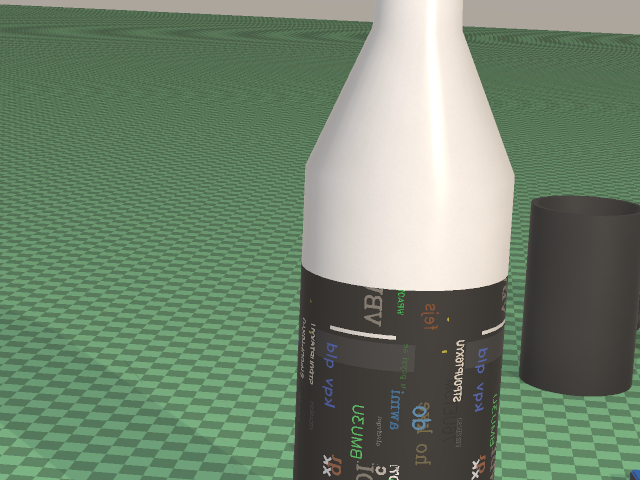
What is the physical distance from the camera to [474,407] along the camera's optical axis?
0.512 m

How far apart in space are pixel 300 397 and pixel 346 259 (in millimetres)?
62

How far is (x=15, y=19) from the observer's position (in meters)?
4.375

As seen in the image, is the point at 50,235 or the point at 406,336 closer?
the point at 406,336

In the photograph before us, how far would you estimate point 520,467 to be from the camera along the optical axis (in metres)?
0.756

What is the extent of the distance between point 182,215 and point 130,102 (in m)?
0.965

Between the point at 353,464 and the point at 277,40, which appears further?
the point at 277,40

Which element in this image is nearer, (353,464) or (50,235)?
(353,464)

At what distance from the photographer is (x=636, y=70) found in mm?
3417

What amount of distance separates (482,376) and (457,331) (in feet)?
0.075

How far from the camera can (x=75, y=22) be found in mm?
4351

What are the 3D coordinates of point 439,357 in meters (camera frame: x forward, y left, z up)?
(0.500, -0.042, -0.041)

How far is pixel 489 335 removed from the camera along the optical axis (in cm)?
51.1

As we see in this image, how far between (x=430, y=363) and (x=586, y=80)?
2673 millimetres

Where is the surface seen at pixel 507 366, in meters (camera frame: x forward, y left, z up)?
(0.938, -0.122, -0.083)

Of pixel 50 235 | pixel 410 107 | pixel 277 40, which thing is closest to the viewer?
pixel 410 107

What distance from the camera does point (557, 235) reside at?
2.854 ft

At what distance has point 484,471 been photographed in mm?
524

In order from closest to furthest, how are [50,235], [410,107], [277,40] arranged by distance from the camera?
[410,107] → [50,235] → [277,40]

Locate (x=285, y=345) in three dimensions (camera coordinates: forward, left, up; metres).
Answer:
(0.966, 0.023, -0.071)

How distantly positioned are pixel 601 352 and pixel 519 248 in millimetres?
440

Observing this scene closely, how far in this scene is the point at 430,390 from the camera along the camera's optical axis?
50.1 cm
